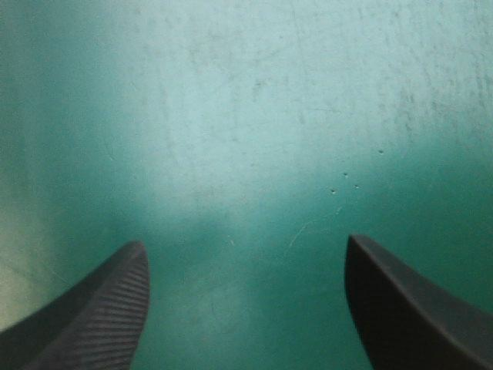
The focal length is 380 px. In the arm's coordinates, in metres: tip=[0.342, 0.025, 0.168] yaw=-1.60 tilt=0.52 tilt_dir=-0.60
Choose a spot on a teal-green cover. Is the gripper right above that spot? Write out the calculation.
Teal-green cover: at (246, 116)
Where the gripper would land: (194, 234)
Error right in the picture: about 0.033 m
Error up in the picture: about 0.069 m
Picture right, in the arm's axes = (cos(yaw), sin(yaw)) = (cos(-1.60), sin(-1.60)) = (-0.029, -1.000)
Picture up, in the arm's axes = (-sin(yaw), cos(yaw)) = (1.000, -0.029)
Move = error right * picture right + error up * picture up = 0.033 * (-0.029, -1.000) + 0.069 * (1.000, -0.029) = (0.068, -0.035) m
New position = tip + move = (0.342, 0.025) + (0.068, -0.035) = (0.410, -0.010) m
Length of the move = sqrt(0.068^2 + (-0.035)^2) = 0.076 m
Lined up (within 0.02 m)? 0.076 >= 0.02, so no
